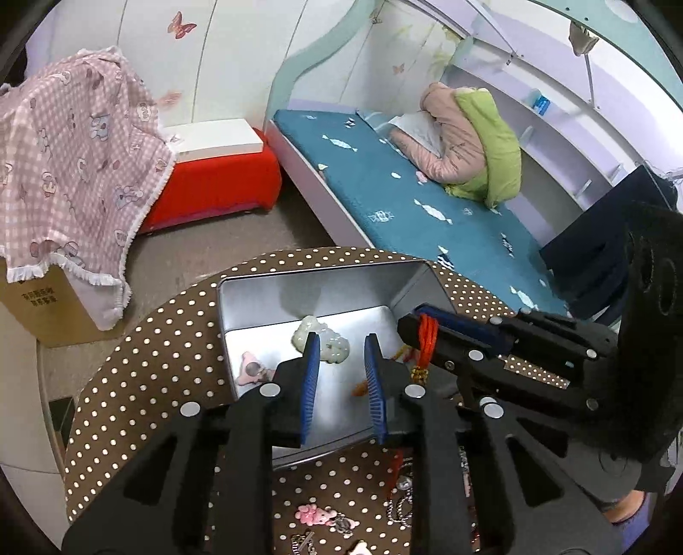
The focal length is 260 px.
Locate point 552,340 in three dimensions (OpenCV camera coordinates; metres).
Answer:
(0.108, 0.034, 0.099)

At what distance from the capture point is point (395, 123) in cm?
116.3

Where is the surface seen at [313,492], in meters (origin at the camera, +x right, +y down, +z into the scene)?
(-0.018, 0.138, 0.123)

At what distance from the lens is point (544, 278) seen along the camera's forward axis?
101.9 centimetres

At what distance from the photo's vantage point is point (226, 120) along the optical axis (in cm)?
101.3

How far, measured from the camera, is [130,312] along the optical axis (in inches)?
28.78

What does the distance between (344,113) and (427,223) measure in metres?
0.93

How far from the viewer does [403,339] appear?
138 millimetres

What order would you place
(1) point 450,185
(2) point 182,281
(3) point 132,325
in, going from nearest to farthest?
1. (3) point 132,325
2. (2) point 182,281
3. (1) point 450,185

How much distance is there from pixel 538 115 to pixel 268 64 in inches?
55.72

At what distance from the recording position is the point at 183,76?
715 millimetres

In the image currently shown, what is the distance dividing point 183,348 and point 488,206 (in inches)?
55.17

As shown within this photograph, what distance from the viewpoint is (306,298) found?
0.556 feet

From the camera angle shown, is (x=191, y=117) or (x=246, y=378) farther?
(x=191, y=117)

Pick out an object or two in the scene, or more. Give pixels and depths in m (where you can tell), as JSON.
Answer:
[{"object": "red stool", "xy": [214, 184], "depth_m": 0.928}, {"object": "small pink charm", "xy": [250, 372], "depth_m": 0.155}, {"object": "open silver tin", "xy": [316, 271], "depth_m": 0.149}, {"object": "blue bed", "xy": [406, 205], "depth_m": 0.910}, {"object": "brown dotted table", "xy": [150, 363], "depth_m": 0.136}, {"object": "cloth-covered carton", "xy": [64, 171]}]

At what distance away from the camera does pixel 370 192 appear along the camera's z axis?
0.88 metres

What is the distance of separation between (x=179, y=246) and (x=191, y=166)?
0.36 meters

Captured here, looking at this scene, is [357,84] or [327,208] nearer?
[327,208]
